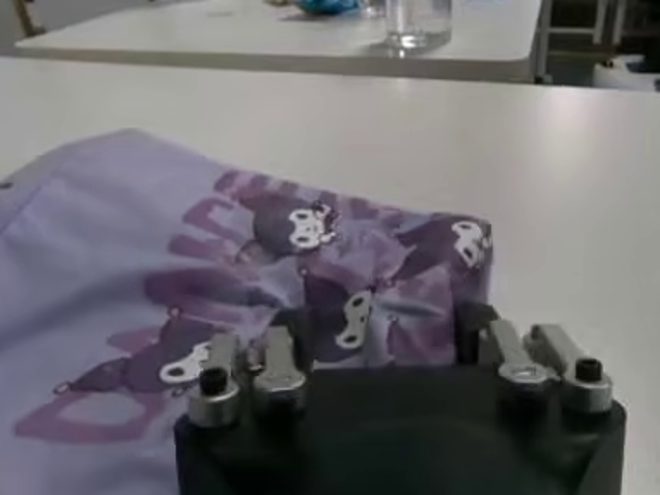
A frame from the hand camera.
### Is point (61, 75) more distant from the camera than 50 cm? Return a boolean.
True

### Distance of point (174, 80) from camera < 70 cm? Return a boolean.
True

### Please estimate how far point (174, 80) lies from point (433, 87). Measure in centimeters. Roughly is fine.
Roughly 24 cm

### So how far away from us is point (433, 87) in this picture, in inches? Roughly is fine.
Roughly 19 in

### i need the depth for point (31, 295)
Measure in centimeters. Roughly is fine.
Roughly 25 cm

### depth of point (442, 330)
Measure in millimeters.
Roughly 228 mm

